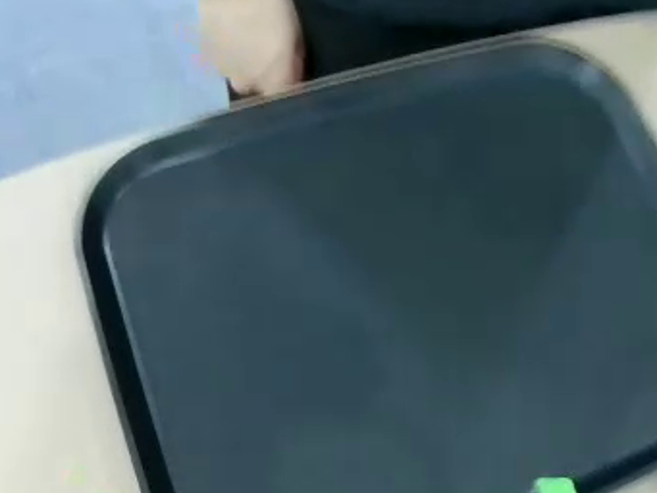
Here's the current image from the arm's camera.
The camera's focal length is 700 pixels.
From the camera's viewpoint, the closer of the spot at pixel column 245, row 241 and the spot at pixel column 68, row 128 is the spot at pixel column 245, row 241.
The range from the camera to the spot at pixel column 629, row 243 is 39.1cm.
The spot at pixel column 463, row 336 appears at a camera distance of 36.2cm.
